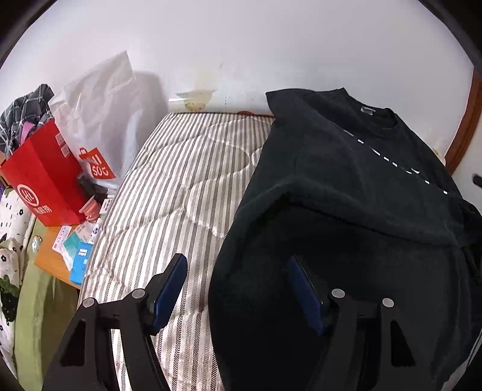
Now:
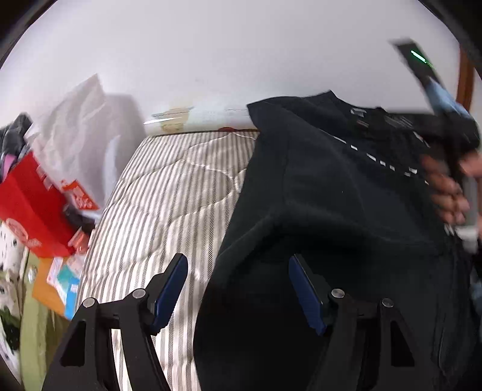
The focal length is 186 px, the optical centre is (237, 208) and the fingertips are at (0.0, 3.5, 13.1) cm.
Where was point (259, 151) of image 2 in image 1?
[274, 135]
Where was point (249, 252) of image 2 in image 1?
[261, 214]
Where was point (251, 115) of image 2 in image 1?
[269, 102]
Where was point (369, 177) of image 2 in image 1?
[373, 167]
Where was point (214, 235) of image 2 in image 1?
[232, 199]
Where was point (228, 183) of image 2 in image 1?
[245, 157]
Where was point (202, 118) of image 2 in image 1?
[224, 100]
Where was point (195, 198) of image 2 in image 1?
[215, 167]
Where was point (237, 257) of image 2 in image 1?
[250, 219]
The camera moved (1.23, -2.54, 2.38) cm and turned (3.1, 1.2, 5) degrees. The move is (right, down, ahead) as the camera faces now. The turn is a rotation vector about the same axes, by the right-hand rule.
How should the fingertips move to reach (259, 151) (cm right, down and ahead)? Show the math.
Same point in image 1: (274, 135)
Lens distortion: too large to triangulate
Depth by eye ~ 21.9 cm
Right of the camera ~ 2.6 cm
Down from the camera ~ -7.0 cm
Offset = (right, down, depth) - fingertips = (2.6, -7.0, 21.9) - (0.0, 3.5, 13.1) = (2.6, -10.5, 8.8) cm
Would closing now pinch that exact spot? no
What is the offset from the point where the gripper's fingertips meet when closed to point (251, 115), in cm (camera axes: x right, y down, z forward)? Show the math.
Same point in image 1: (269, 102)
Lens distortion: too large to triangulate
Depth by eye ~ 26.6 cm
Right of the camera ~ 2.1 cm
Down from the camera ~ -14.7 cm
Offset = (right, down, depth) - fingertips = (2.1, -14.7, 26.6) - (0.0, 3.5, 13.1) = (2.1, -18.2, 13.5) cm
Would closing now pinch that exact spot? no
